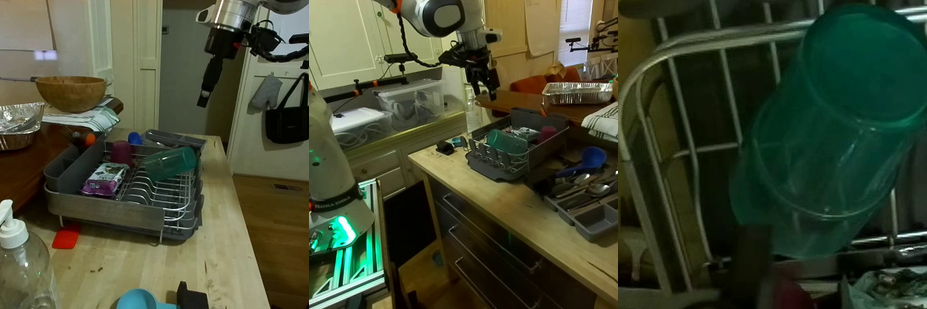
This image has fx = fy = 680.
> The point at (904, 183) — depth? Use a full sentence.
The estimated depth of the point at (904, 183) from the camera is 46.1 cm.
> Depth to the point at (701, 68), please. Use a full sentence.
The camera's distance to the point at (701, 68) comes out to 42.4 cm.
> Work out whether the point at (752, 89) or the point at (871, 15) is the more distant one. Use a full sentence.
Comparing how far the point at (752, 89) and the point at (871, 15) are from the camera, the farther is the point at (752, 89).
